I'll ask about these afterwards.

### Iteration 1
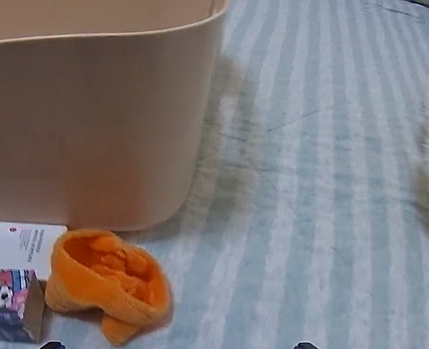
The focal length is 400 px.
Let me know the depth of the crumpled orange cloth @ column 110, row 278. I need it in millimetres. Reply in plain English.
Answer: From the lens, the crumpled orange cloth @ column 110, row 278 is about 159 millimeters away.

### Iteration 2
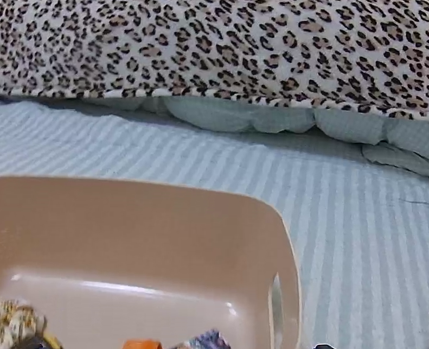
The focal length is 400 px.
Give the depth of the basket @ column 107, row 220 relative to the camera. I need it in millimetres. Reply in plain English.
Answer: The basket @ column 107, row 220 lies at roughly 367 millimeters from the camera.
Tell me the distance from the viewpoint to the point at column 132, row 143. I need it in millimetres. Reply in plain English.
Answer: Looking through the camera, the point at column 132, row 143 is about 693 millimeters away.
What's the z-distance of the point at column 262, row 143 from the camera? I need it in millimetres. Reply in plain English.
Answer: The camera sees the point at column 262, row 143 at a depth of 751 millimeters.
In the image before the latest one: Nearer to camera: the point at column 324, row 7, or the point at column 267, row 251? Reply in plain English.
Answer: Of the two, the point at column 324, row 7 and the point at column 267, row 251, the one nearest the camera is the point at column 267, row 251.

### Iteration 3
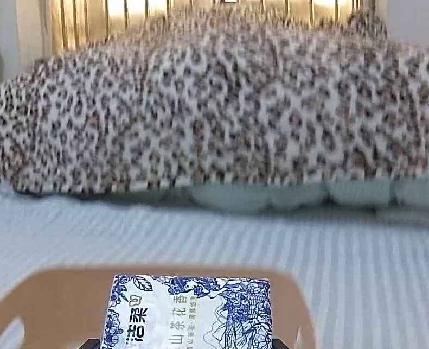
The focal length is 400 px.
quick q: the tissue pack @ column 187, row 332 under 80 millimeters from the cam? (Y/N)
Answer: N
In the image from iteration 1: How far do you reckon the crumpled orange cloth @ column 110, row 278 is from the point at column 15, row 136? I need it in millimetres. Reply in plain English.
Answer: A straight line from the crumpled orange cloth @ column 110, row 278 to the point at column 15, row 136 would be 69 millimeters long.
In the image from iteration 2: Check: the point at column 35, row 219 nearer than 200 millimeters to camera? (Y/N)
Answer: N
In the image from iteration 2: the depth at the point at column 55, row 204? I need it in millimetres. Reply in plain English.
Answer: The distance between the lens and the point at column 55, row 204 is 364 millimeters.
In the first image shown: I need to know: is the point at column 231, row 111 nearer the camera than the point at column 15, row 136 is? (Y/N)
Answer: N
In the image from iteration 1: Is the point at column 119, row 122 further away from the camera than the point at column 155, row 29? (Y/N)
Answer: N
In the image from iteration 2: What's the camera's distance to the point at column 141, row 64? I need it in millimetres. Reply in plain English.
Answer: The picture puts the point at column 141, row 64 at a depth of 735 millimeters.
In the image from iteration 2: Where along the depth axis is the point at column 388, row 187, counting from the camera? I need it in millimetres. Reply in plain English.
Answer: The distance from the camera to the point at column 388, row 187 is 641 millimeters.
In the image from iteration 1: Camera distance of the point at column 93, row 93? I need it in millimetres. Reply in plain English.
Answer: Seen from the camera, the point at column 93, row 93 lies at a depth of 131 millimeters.
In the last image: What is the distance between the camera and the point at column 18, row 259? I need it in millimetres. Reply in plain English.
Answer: Relative to the camera, the point at column 18, row 259 sits at a depth of 633 millimeters.
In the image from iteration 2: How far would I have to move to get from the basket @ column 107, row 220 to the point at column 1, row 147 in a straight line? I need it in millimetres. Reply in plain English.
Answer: distance from the basket @ column 107, row 220 to the point at column 1, row 147 is roughly 394 millimeters
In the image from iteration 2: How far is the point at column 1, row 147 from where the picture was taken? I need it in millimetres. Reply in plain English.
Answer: The point at column 1, row 147 sits 639 millimeters from the camera.
